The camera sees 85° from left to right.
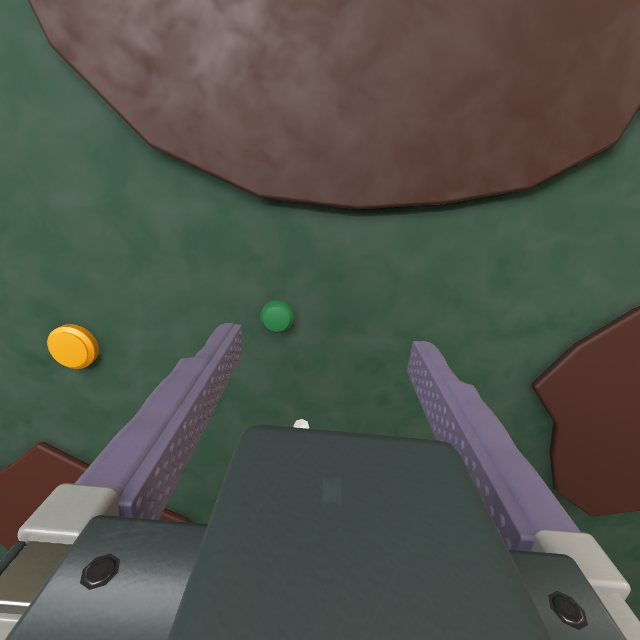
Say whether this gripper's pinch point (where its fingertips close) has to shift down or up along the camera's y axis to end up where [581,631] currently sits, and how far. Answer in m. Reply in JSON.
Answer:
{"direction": "down", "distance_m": 0.029}

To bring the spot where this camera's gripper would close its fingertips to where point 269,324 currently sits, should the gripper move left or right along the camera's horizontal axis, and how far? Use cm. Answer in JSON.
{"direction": "left", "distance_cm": 5.7}

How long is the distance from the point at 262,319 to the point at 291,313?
3.2 centimetres

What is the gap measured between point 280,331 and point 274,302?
3.2 cm

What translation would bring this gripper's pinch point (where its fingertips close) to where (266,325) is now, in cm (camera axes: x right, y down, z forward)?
(-6.0, -0.8, 20.3)

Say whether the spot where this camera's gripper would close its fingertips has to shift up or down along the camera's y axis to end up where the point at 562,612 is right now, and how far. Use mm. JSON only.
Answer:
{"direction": "down", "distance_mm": 28}

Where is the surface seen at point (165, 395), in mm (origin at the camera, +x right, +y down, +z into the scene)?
(-47, 23, 105)

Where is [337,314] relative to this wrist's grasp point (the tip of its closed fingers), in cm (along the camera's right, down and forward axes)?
(1.6, -2.0, 21.1)

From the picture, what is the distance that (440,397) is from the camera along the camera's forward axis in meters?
0.12

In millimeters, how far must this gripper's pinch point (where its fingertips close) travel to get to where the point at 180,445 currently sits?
87

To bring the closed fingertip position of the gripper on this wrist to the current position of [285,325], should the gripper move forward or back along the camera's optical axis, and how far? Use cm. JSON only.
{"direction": "forward", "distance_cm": 20.3}

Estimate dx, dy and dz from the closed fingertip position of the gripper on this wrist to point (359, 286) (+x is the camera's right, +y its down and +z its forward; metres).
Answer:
(0.039, -0.049, 0.199)

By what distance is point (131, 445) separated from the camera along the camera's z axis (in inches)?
3.35

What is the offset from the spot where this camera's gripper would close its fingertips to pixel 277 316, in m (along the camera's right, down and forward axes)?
(-0.048, -0.017, 0.197)

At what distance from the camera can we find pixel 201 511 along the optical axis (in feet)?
1.60

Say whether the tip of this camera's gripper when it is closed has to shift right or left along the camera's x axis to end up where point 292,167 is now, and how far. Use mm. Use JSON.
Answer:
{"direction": "left", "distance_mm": 28}

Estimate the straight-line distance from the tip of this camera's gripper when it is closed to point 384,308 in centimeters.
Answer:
21.9

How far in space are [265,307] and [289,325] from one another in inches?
1.26

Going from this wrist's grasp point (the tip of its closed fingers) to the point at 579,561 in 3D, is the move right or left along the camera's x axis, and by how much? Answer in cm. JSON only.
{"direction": "right", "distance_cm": 4.7}

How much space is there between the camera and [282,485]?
39mm
